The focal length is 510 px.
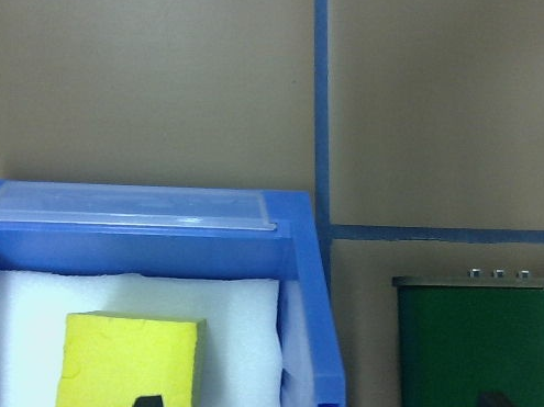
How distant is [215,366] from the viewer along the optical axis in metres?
0.288

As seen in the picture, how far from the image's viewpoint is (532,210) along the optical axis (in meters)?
0.356

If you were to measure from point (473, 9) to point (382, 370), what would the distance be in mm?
272

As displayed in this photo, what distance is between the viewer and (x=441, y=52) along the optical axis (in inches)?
14.80

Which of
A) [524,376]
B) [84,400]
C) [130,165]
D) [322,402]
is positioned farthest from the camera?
[130,165]

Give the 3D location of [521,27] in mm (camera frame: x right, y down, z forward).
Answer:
(187, -132, 384)

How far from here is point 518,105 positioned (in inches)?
14.63

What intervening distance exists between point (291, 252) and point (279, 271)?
3.2 centimetres

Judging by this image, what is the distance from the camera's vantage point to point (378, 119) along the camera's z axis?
0.363m

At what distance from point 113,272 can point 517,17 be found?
34.3 centimetres

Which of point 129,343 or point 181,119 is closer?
point 129,343

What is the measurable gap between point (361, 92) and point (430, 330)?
0.587 ft

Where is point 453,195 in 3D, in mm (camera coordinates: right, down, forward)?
(127, -5, 355)

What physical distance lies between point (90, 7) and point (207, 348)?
25.4cm

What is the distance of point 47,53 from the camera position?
360 mm

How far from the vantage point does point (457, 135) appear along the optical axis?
364 millimetres

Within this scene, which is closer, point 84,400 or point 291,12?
point 84,400

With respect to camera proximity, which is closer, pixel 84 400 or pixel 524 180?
pixel 84 400

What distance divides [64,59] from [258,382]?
25.5cm

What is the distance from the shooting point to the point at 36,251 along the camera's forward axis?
0.283 metres

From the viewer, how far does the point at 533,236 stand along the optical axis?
352 mm

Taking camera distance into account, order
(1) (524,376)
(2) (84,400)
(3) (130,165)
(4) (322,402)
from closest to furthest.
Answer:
(4) (322,402)
(2) (84,400)
(1) (524,376)
(3) (130,165)

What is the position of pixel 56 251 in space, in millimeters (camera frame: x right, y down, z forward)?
(-120, 27, 283)
